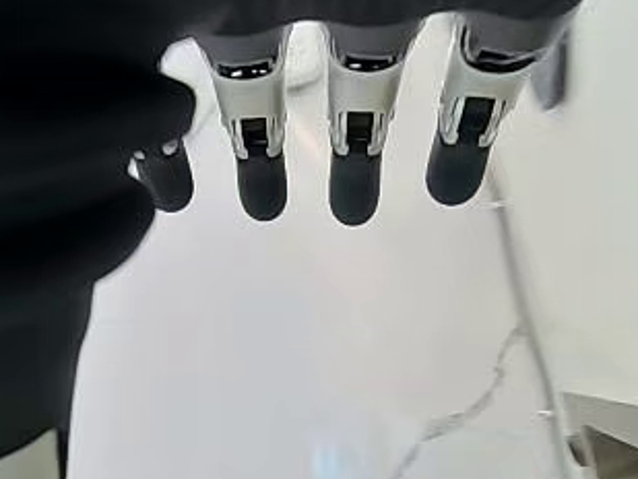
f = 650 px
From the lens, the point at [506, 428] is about 64.7 cm away.
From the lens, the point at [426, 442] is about 65.8 cm away.
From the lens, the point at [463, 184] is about 19.8 cm away.
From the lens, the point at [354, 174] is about 19.5 cm away.
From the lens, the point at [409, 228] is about 70.4 cm away.
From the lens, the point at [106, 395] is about 73.1 cm away.
